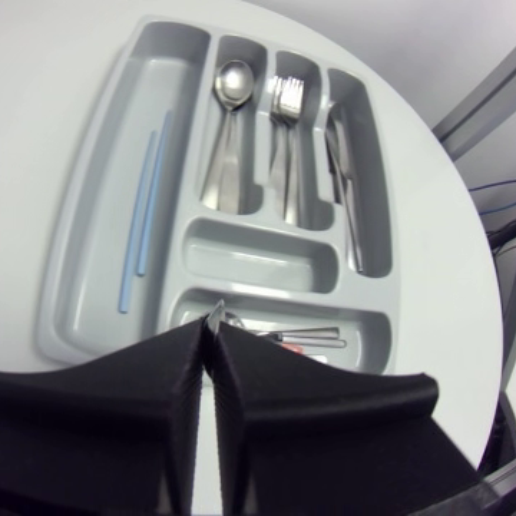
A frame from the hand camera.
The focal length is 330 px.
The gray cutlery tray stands 54 millimeters high.
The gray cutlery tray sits 263 millimeters from the camera.
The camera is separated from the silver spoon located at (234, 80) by 337 millimeters.
